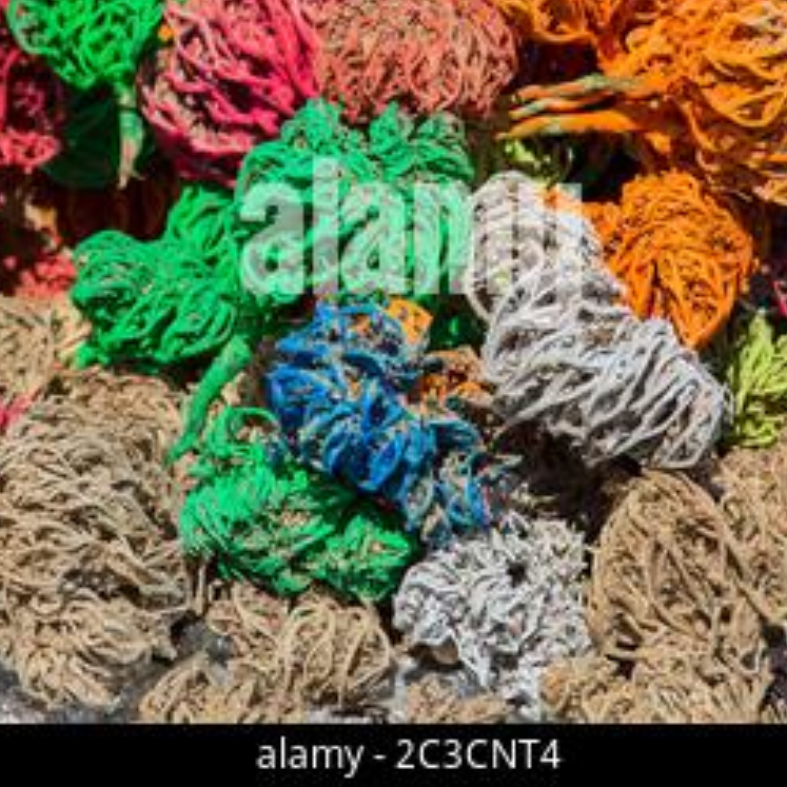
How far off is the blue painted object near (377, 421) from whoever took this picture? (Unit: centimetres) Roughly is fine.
76 cm

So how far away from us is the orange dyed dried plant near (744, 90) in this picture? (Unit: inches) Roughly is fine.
31 in

